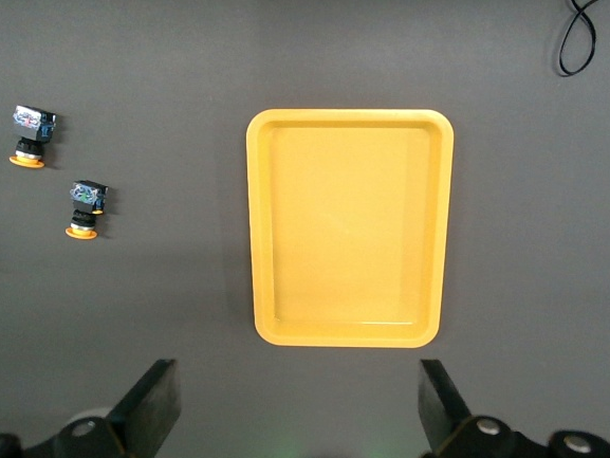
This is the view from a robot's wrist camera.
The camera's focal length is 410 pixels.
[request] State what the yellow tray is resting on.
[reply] The yellow tray is resting on a plain grey surface.
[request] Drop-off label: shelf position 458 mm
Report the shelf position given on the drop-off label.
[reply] 458 mm
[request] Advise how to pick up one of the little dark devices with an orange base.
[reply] Grip it gently by the sides of its dark body and lift it slowly.
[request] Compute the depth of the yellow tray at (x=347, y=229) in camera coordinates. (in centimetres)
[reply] 57.8
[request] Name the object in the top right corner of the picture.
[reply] It is a looped black cord or cable.
